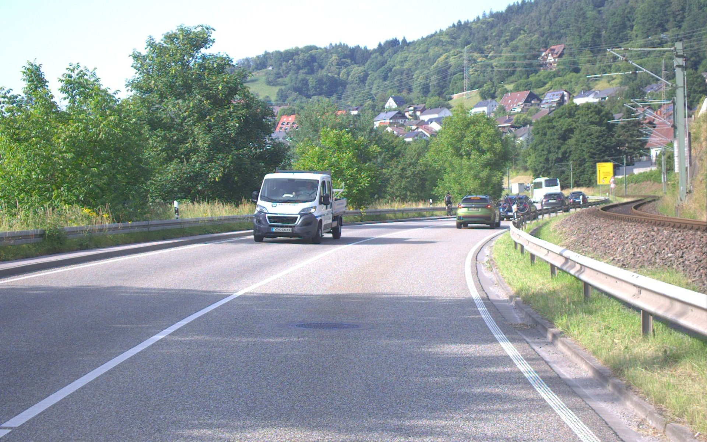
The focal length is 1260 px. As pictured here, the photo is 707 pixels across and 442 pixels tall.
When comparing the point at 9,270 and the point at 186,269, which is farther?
the point at 186,269

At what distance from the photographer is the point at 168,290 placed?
19719mm

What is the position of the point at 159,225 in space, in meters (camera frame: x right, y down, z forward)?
(-5.72, 0.28, 37.66)

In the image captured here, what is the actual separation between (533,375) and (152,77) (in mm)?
48752

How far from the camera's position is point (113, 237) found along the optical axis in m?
33.4

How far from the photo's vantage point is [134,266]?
83.8 feet

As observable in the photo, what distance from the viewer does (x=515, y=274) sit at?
23178mm

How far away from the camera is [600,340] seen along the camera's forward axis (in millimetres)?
12490

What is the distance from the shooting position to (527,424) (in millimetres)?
8721

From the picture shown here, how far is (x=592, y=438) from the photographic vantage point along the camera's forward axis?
8.27m

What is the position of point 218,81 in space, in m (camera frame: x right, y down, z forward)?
(-5.76, -5.81, 54.84)

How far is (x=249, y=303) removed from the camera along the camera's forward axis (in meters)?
17.7

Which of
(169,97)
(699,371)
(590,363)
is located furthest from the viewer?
(169,97)

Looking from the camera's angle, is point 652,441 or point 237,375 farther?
point 237,375

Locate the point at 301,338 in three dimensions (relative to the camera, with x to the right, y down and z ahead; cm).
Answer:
(-53, 131, 1366)

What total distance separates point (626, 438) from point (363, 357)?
13.4 feet

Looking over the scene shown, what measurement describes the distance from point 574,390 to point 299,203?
96.1 ft

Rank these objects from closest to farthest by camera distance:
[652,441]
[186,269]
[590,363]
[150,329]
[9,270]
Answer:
[652,441] < [590,363] < [150,329] < [9,270] < [186,269]

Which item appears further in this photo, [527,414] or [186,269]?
[186,269]

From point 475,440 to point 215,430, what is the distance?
170 cm

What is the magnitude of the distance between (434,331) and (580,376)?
345 cm

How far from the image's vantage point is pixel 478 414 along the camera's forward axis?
9.07 m

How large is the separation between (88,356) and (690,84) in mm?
48914
